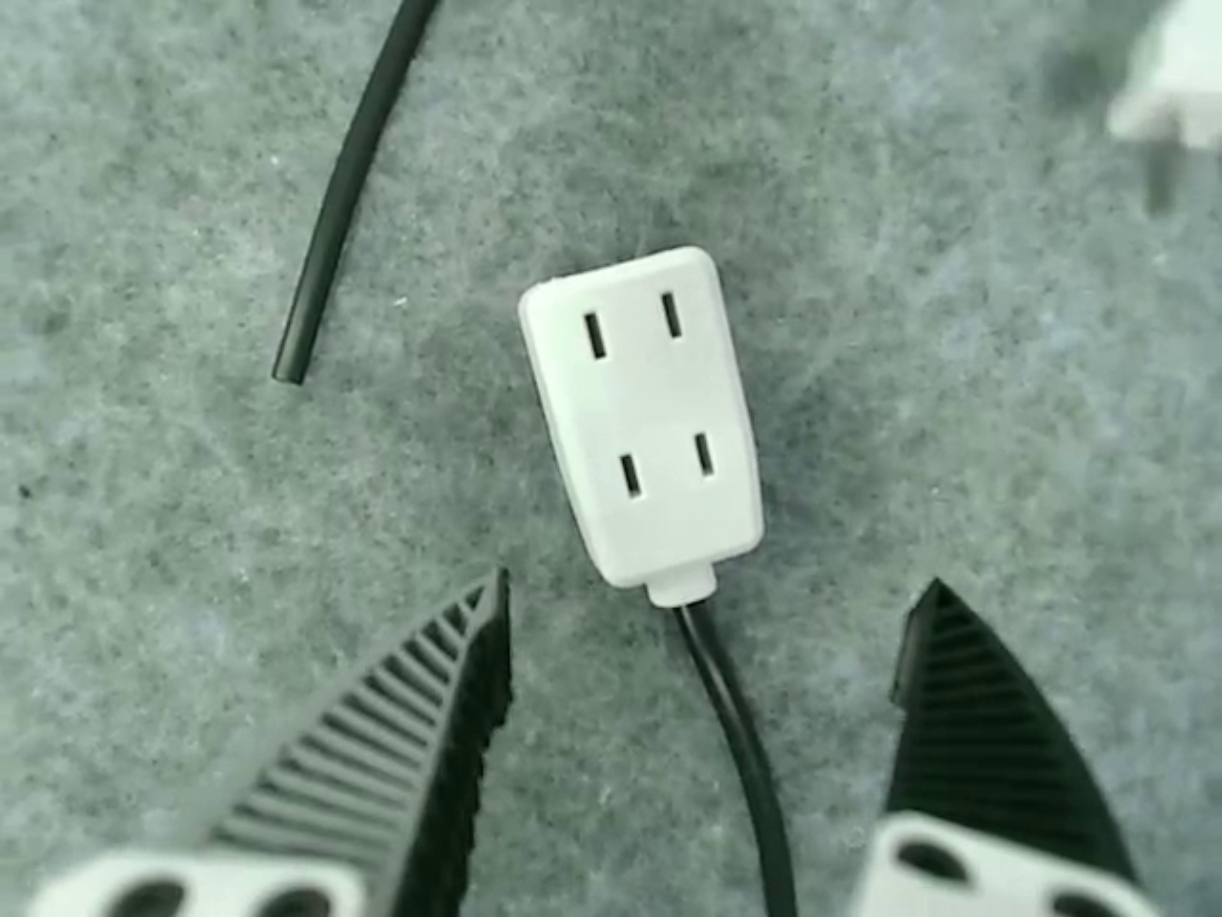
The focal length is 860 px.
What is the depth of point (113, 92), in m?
0.14
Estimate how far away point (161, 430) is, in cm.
14.2
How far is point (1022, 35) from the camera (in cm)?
16.2
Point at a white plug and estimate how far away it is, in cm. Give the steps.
Position in the image: (631, 344)
Opposite edges: (611, 267), (695, 601)
Span in the image = sqrt((695 - 611)^2 + (601 - 267)^2) = 344 px
Physical span: about 5.6 cm
Distance from the camera = focal length * physical span / span in the image = 860 * 5.6 / 344 = 14.0 cm
